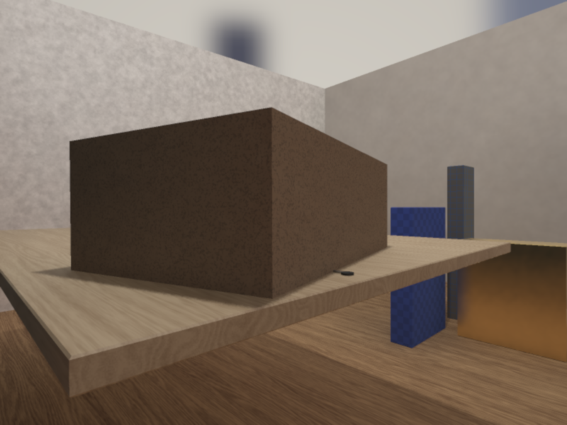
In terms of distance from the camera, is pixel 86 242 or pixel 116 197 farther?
pixel 86 242

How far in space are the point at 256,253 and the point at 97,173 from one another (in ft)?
1.054

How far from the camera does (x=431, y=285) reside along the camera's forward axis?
82.36 inches

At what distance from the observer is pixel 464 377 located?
5.251 ft

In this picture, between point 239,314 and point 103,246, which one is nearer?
point 239,314

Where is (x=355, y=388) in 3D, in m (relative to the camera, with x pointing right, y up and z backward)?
(0.312, -0.764, -1.504)

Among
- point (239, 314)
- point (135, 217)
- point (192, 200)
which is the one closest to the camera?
point (239, 314)

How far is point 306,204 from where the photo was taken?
47.9 centimetres

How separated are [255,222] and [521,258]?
198.7 centimetres

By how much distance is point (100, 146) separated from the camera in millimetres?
549

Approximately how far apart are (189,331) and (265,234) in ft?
0.456

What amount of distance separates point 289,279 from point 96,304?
21.9 centimetres

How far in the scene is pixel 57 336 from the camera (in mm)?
283

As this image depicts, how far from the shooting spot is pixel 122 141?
1.715 ft

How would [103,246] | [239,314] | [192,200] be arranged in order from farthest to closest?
[103,246] → [192,200] → [239,314]

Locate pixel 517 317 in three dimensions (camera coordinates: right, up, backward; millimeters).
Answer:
(1275, -575, -1892)

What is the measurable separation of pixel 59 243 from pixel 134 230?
2.376 ft

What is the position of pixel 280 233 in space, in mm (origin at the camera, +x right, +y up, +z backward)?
(-4, -25, -414)

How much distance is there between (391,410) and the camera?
1.340 metres

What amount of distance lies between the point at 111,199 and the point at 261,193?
274 mm

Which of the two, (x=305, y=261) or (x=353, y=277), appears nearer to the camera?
(x=305, y=261)

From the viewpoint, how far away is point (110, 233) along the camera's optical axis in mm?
538

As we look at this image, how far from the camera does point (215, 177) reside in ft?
1.434
